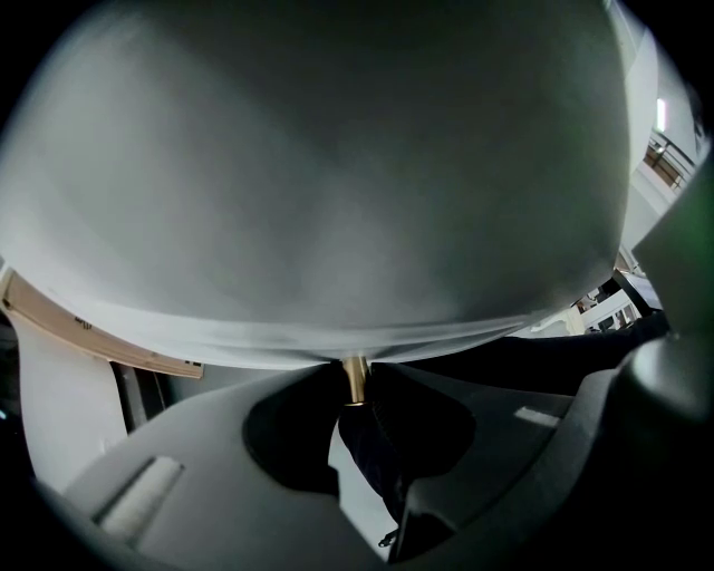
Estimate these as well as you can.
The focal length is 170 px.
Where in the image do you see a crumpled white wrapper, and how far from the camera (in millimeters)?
Crumpled white wrapper not visible.
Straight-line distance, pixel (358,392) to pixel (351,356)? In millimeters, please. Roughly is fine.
18
